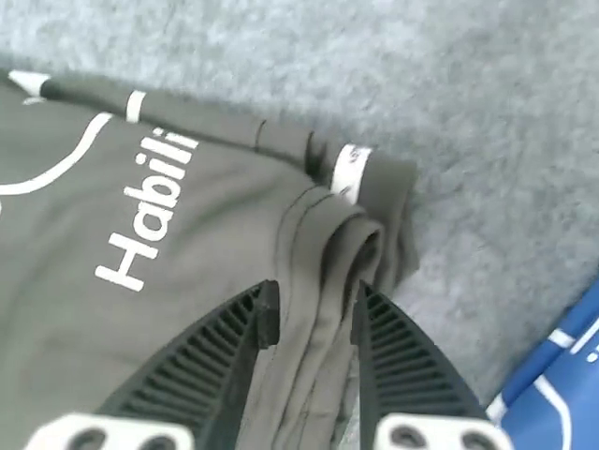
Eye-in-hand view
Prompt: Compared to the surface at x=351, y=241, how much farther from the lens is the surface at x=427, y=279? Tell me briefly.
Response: Roughly 4.0 cm farther from the camera.

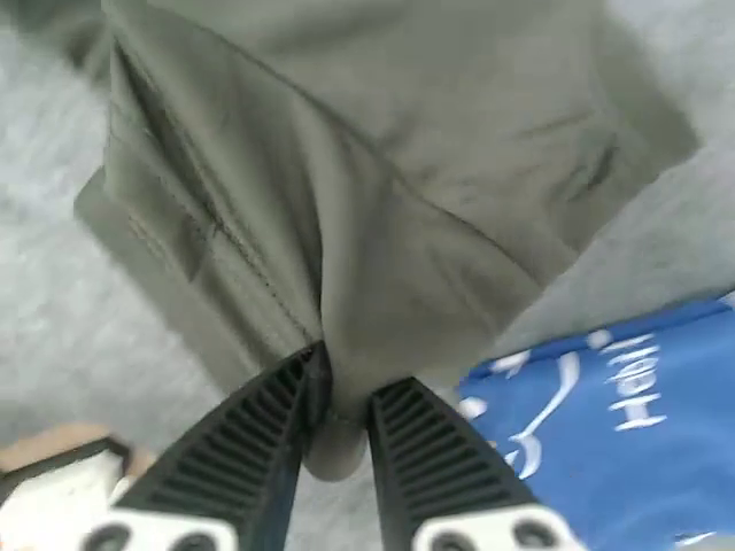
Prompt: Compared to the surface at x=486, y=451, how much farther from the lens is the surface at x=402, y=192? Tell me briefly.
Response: Roughly 10.6 cm farther from the camera.

